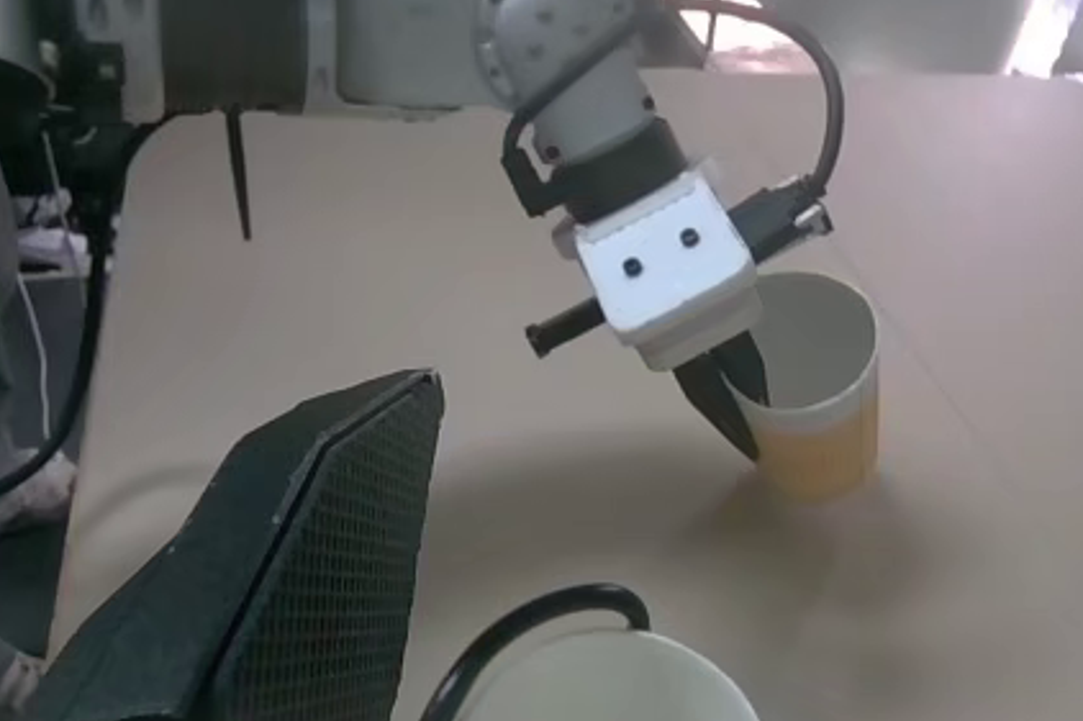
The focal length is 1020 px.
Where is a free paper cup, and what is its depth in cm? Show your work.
Position in the image: (817, 332)
Edges: (804, 273), (804, 499)
Size in pixels = 499 - 273 = 226 px
Real size ≈ 9.6 cm
Distance = focal length · real size / size in pixels = 1020 · 9.6 / 226 = 43.3 cm
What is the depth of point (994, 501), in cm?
46.1
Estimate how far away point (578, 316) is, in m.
0.364
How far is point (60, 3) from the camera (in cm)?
26.1
